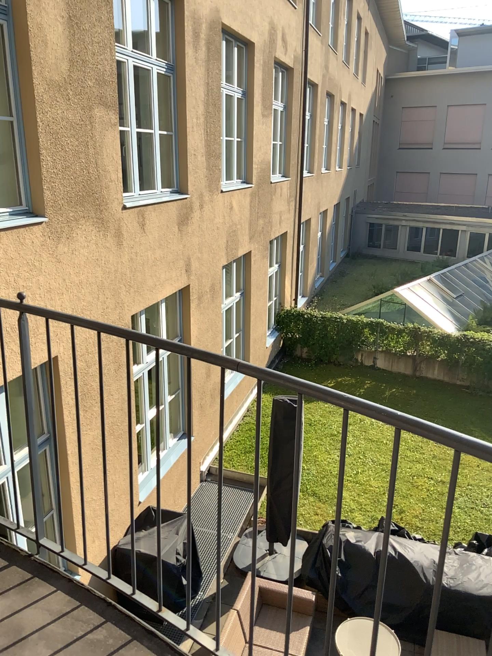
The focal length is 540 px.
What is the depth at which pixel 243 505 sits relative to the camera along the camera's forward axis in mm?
1503

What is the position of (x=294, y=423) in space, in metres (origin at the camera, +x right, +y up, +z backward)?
(0.12, -0.24, -1.35)

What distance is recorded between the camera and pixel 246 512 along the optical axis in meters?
1.50

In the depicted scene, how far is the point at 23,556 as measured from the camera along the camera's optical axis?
2139mm

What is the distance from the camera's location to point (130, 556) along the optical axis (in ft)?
6.21

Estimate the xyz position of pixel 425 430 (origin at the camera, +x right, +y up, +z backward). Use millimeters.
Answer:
(335, -196, -1025)

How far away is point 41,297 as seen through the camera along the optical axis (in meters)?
4.93

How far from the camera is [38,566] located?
2088 millimetres

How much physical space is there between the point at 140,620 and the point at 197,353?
3.28 feet

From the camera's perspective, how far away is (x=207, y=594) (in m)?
1.67

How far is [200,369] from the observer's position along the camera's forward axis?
1511 mm

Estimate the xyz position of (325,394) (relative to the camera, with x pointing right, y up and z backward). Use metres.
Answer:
(0.17, -0.15, -1.21)

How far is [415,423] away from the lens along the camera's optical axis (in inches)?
41.8

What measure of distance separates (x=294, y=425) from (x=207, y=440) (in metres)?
0.31
